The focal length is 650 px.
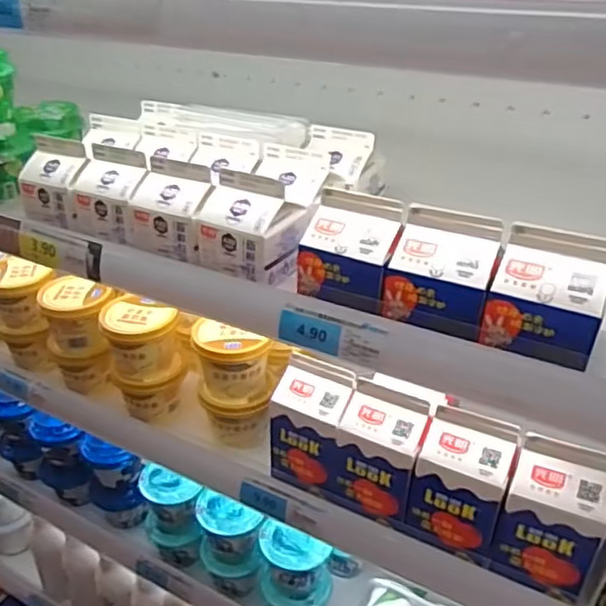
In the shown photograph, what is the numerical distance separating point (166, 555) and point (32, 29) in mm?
634

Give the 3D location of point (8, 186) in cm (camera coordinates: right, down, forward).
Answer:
(-31.9, -12.5, 68.1)

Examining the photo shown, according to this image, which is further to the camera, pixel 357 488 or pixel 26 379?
pixel 26 379

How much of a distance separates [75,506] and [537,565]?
66.4 centimetres

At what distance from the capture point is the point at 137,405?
0.713 meters

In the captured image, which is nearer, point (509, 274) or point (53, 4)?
point (509, 274)

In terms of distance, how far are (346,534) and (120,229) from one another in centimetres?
37.4

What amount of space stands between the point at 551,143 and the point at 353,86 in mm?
276

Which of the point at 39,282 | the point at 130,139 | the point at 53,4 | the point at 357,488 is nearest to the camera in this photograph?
the point at 53,4

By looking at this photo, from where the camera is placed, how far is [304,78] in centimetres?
94.1

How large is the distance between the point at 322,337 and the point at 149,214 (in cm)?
19.5

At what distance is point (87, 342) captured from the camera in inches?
28.57

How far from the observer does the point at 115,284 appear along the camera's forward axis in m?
0.632

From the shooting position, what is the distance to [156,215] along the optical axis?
0.572 metres

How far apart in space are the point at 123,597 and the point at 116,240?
0.662 m

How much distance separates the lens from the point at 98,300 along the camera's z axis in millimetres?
721

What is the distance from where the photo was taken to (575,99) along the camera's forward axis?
2.684 feet

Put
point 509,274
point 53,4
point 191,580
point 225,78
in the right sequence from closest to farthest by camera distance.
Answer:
point 509,274 → point 53,4 → point 191,580 → point 225,78

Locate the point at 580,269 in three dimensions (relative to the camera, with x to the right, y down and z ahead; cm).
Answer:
(18.3, -2.1, 44.3)

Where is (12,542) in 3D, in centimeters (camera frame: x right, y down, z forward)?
(-53.8, 44.2, 114.1)

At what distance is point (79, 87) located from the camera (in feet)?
3.969

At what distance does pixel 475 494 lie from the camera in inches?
21.19

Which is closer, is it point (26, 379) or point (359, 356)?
point (359, 356)
